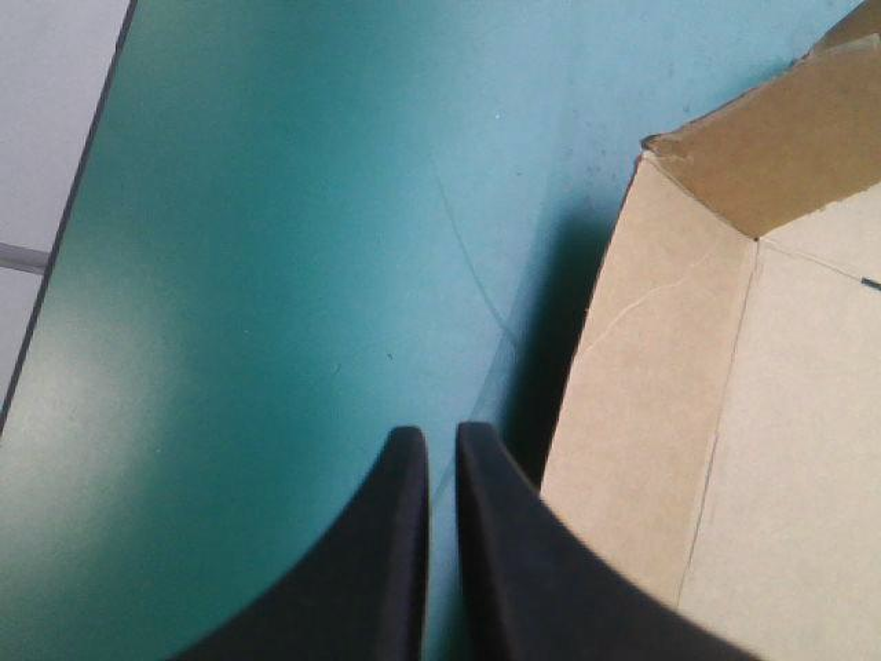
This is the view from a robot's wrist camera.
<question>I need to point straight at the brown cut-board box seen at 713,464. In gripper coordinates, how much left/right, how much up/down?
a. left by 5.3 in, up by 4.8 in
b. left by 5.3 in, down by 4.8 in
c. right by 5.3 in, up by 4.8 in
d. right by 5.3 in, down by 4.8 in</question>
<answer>d</answer>
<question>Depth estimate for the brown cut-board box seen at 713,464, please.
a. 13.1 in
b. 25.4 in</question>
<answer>a</answer>
